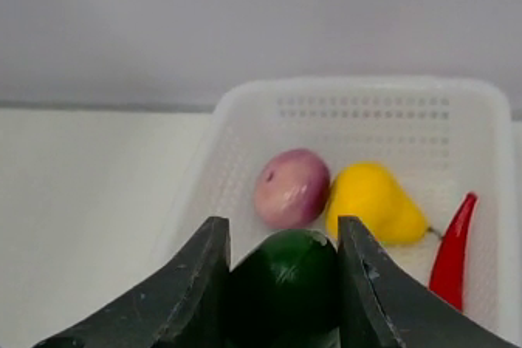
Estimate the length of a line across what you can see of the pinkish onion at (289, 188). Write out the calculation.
Physical size ≈ 6.8 cm
Edges: (254, 188), (329, 188)
Apparent size = 329 − 254 = 75 px
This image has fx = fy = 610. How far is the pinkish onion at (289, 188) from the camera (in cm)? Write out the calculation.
Distance = focal length × physical size / apparent size = 610 × 6.8 / 75 = 55.3 cm
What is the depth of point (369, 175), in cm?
52.6
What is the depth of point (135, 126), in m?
0.75
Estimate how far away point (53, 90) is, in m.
0.81
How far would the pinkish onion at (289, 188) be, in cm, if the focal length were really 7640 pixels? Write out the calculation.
Distance = focal length × physical size / apparent size = 7640 × 6.8 / 75 = 692.7 cm
